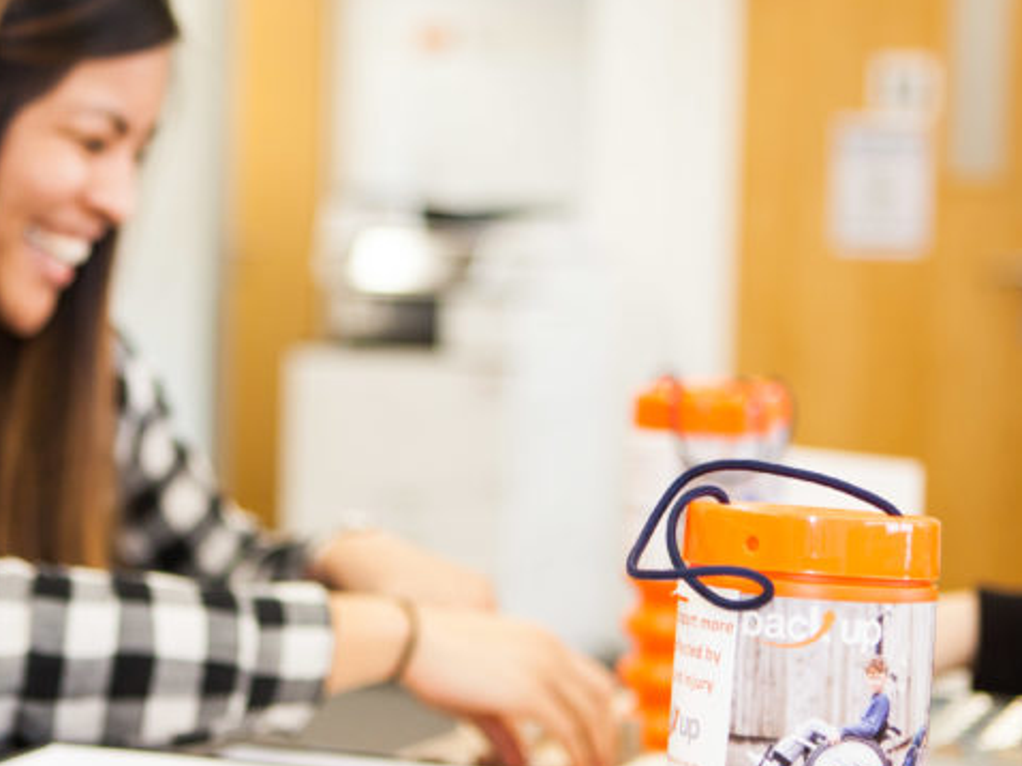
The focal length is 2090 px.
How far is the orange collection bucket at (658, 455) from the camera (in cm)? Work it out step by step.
Edge pixels: (685, 378), (658, 750)
Real size: about 28.3 cm
Size in pixels = sqrt((685 - 658)^2 + (750 - 378)^2) = 373 px
Distance from the camera = focal length * real size / size in pixels = 2090 * 28.3 / 373 = 158.6 cm
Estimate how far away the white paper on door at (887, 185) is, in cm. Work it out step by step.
Edge pixels: (880, 112), (880, 259)
Real size: about 38.7 cm
Size in pixels = 259 - 112 = 147 px
Distance from the camera = focal length * real size / size in pixels = 2090 * 38.7 / 147 = 550.2 cm
